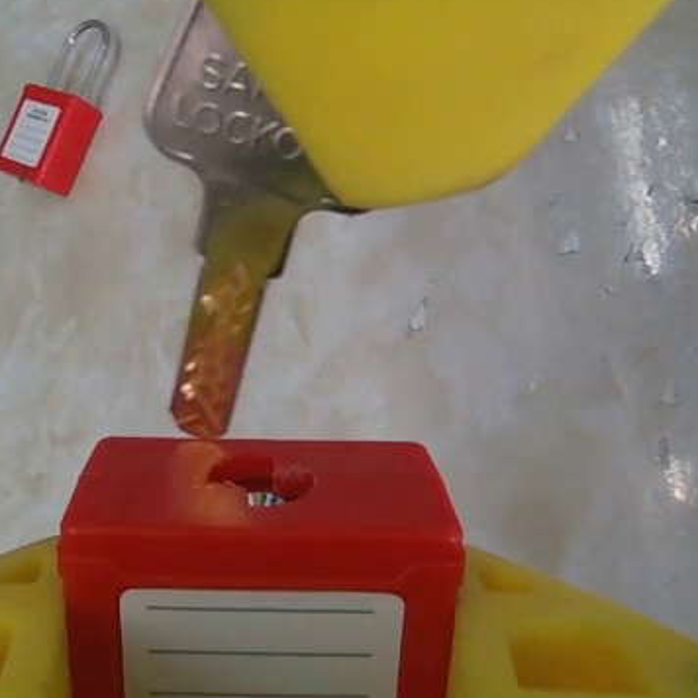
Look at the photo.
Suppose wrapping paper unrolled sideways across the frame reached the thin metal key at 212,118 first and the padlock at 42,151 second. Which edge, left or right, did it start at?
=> right
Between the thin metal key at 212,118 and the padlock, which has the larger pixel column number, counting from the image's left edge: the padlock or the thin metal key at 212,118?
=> the thin metal key
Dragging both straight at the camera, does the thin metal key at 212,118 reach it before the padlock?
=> yes
